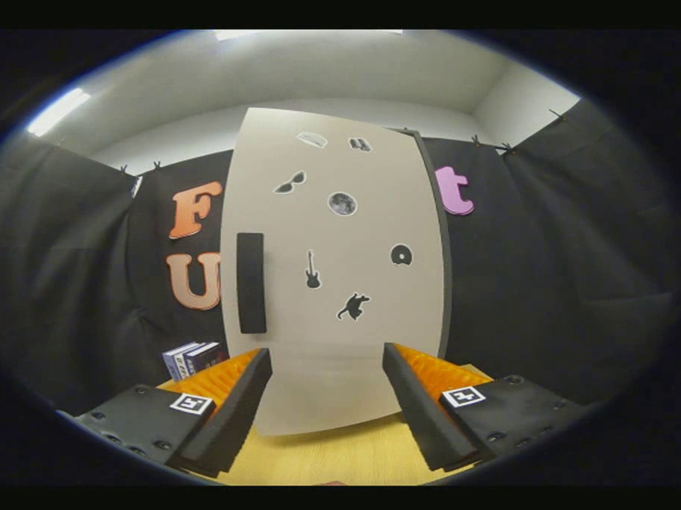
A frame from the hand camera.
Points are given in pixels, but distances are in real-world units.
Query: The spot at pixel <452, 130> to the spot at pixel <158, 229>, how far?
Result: 332.2 cm
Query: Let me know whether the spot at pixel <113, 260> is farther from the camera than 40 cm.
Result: yes
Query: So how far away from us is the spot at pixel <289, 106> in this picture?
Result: 235.1 cm
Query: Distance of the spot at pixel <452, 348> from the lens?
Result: 90.6 cm
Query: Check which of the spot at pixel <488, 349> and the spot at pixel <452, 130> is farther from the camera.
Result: the spot at pixel <452, 130>
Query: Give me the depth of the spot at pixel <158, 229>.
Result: 99.7 cm
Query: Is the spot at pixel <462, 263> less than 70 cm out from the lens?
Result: no
